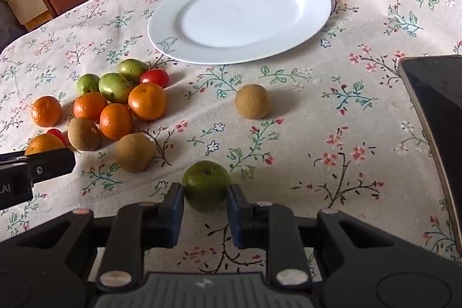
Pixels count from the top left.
Query: If a robot cleared objects in order of distance from the camera, farthest first, would the cherry tomato at column 159, row 77 be cleared before the green fruit at column 206, row 180? Format: JSON
Result: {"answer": "yes"}
Query: If the green fruit at column 206, row 180 and the cherry tomato at column 159, row 77 were towed in a line straight toward the camera, would the green fruit at column 206, row 180 be in front? Format: JSON
Result: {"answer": "yes"}
Query: If objects in the photo were listed from top to bottom, which of the green fruit at column 206, row 180 or the brown fruit at column 253, row 104 would come earlier? Format: JSON
Result: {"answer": "the brown fruit"}
Query: Which way could the cherry tomato at column 159, row 77 slide in the image and risk hitting the brown fruit at column 253, row 104, right or left? Format: JSON
Result: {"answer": "right"}
